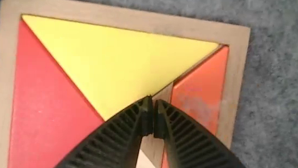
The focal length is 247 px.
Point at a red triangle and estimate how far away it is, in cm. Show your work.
Position in the image: (42, 114)
Opposite edges: (12, 107), (98, 114)
Size in pixels = √((98 − 12)² + (114 − 107)²) = 86 px
Actual size ≈ 4.2 cm
Depth = focal length × actual size ÷ size in pixels = 247 × 4.2 ÷ 86 = 12.1 cm
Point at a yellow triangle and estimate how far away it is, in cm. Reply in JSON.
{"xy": [124, 62], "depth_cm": 12.5}
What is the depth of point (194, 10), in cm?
12.7
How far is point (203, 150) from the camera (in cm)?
9.0
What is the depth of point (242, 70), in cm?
12.6
